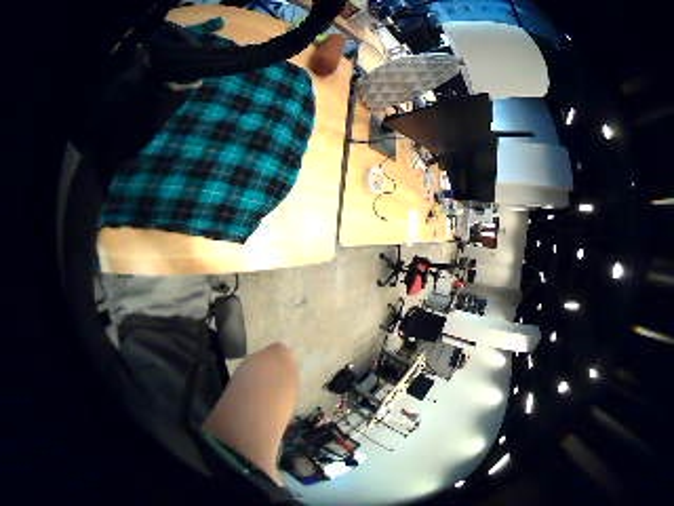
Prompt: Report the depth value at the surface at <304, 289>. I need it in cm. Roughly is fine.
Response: 147 centimeters

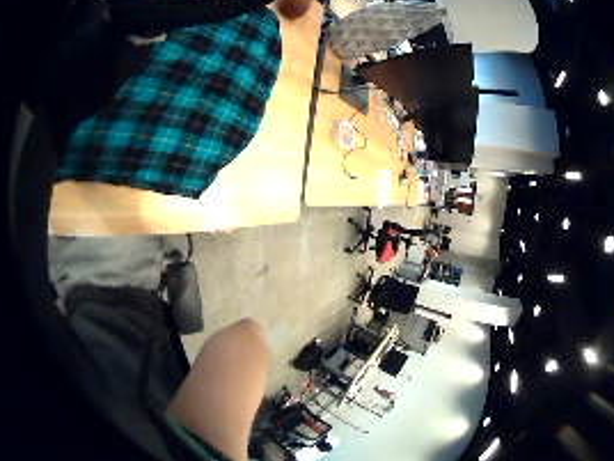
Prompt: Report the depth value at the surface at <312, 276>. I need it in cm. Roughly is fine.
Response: 207 centimeters

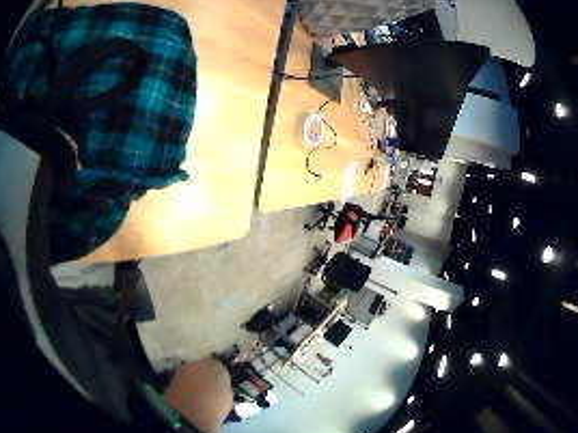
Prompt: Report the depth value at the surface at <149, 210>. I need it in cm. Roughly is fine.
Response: 23 centimeters

